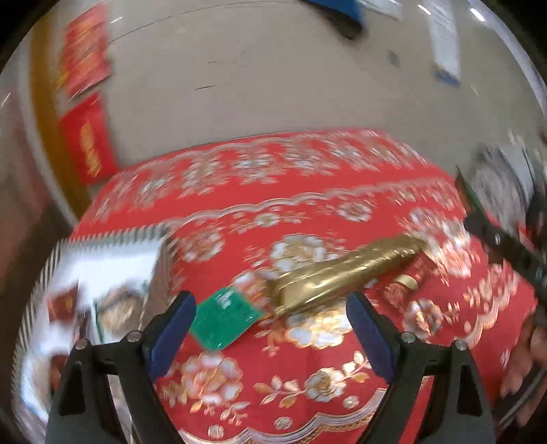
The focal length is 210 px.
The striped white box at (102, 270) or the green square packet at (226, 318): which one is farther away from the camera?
The striped white box.
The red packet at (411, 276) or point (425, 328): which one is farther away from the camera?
The red packet at (411, 276).
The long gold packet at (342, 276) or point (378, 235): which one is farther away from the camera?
Point (378, 235).
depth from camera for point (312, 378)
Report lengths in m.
0.128 m.
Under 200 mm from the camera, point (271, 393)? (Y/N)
Y.
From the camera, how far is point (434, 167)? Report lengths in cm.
37.0 cm.
